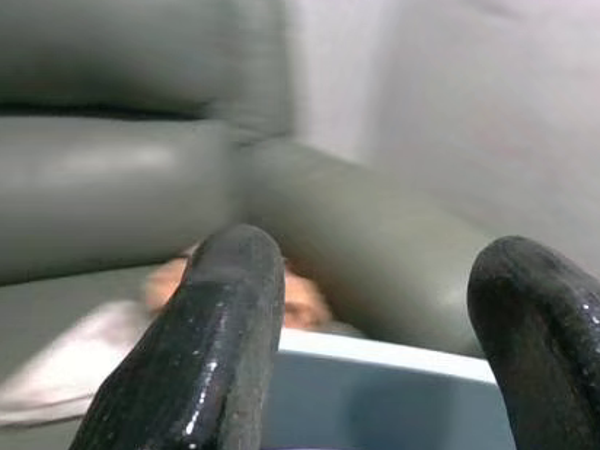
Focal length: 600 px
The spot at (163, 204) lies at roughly 94.2 centimeters from the camera.
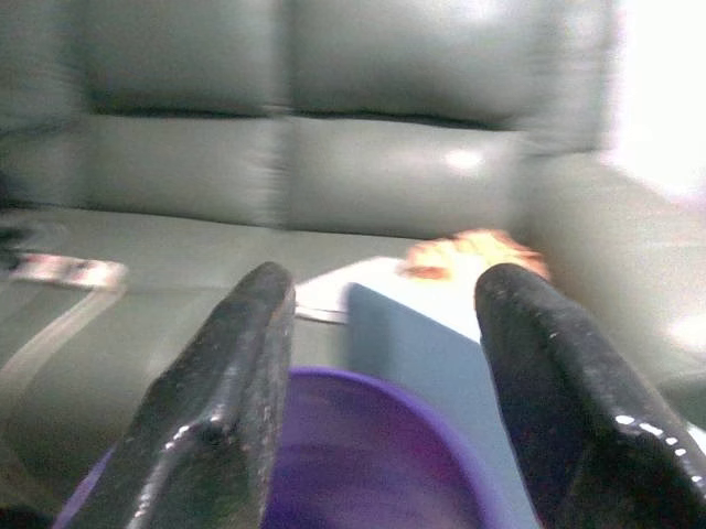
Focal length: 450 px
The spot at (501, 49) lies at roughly 84.1 centimeters from the camera.
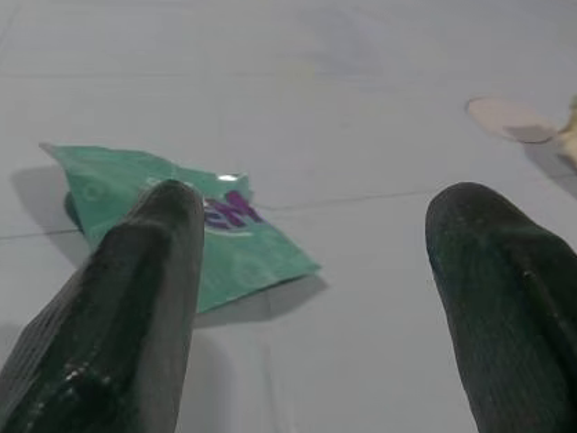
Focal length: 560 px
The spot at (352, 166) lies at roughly 25.6 centimeters from the camera.
